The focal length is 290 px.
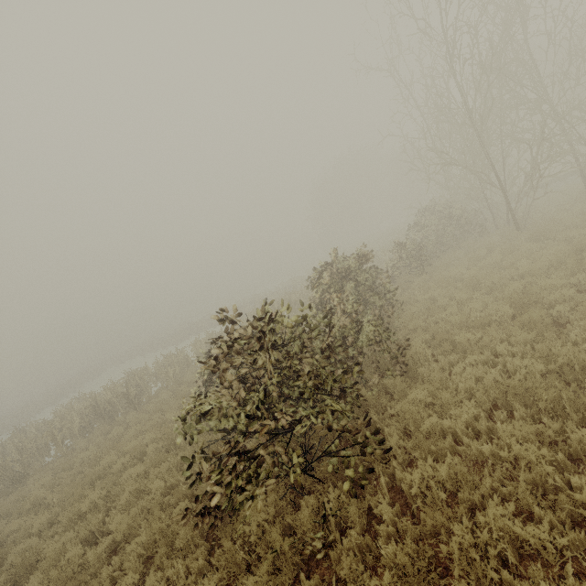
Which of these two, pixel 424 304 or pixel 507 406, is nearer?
pixel 507 406

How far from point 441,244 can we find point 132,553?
65.6 ft

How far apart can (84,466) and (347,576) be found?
481 inches

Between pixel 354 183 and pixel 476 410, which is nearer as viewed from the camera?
pixel 476 410

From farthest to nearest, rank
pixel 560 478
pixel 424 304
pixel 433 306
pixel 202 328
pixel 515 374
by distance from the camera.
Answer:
pixel 202 328, pixel 424 304, pixel 433 306, pixel 515 374, pixel 560 478

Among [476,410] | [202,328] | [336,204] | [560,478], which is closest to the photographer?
[560,478]

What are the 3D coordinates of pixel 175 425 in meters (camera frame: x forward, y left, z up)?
(5.38, 2.16, -2.43)

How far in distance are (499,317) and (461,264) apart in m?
6.22

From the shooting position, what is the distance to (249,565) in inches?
189

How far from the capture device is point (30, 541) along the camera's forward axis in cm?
776

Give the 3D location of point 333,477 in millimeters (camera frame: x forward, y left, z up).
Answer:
(4863, -676, -3062)

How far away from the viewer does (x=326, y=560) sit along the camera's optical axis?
4.22m

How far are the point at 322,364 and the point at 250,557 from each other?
11.0 ft

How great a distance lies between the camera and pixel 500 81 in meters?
16.0

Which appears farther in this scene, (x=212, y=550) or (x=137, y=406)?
(x=137, y=406)

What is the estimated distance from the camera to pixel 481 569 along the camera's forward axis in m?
3.17

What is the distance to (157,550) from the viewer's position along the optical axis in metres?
5.48

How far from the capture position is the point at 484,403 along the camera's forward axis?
217 inches

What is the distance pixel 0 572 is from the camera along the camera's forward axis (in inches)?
281

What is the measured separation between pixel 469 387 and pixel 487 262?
8.90m

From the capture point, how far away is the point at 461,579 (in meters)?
3.13
